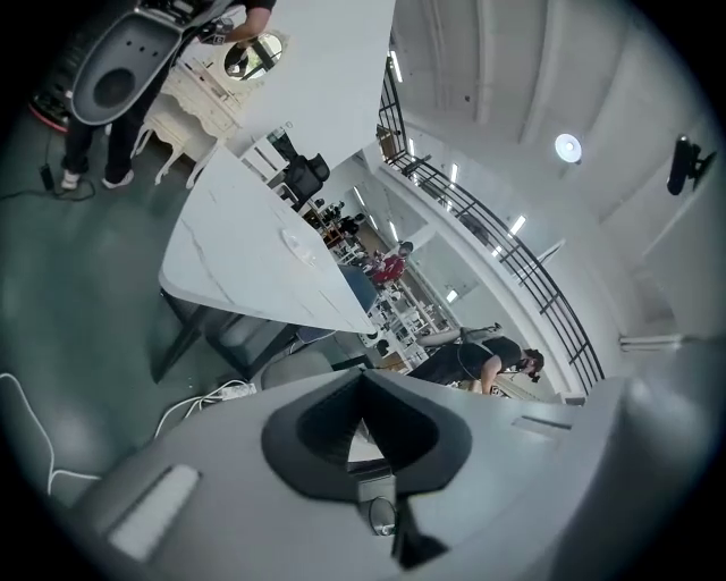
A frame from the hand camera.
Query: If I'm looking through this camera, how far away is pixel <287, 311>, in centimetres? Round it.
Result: 27 cm.
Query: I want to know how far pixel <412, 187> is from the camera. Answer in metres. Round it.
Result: It's 3.44 m away.
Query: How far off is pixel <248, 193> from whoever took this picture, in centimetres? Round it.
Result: Looks like 40 cm.
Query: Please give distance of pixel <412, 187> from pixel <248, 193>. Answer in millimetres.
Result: roughly 3879 mm
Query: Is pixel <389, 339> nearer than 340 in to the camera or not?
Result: yes
